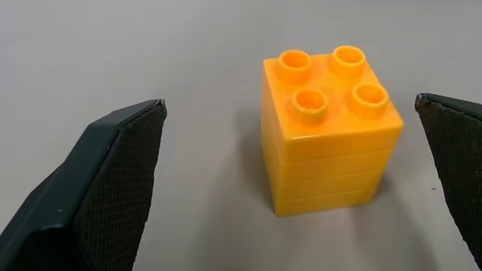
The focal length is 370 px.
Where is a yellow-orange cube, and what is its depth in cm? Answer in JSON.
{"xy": [329, 130], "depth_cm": 9.2}
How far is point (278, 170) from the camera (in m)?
0.101
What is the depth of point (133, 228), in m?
0.075
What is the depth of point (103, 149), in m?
0.068
